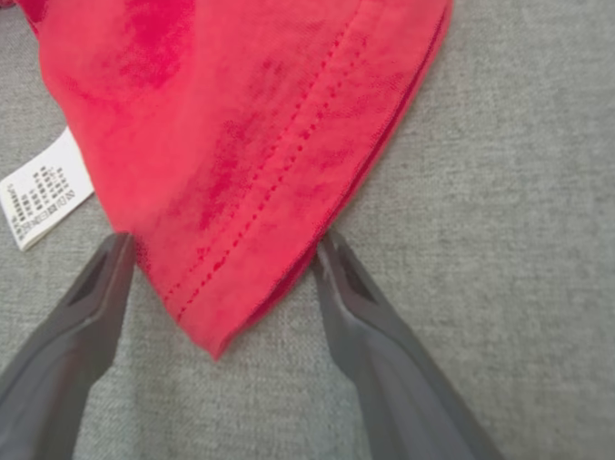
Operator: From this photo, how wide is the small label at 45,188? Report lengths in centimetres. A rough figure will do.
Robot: 3 centimetres
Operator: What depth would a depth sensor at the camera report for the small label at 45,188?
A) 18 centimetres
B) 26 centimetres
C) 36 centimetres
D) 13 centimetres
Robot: D
